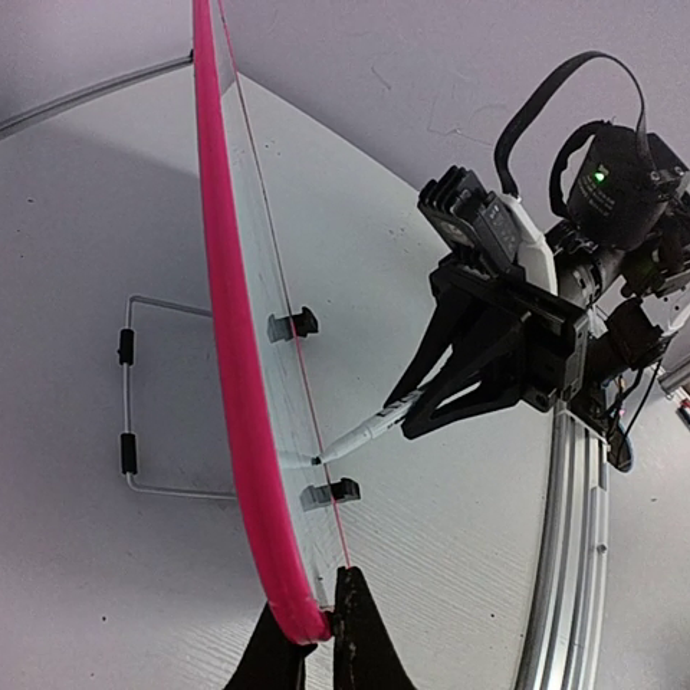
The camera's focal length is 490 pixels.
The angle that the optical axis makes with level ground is 44°.
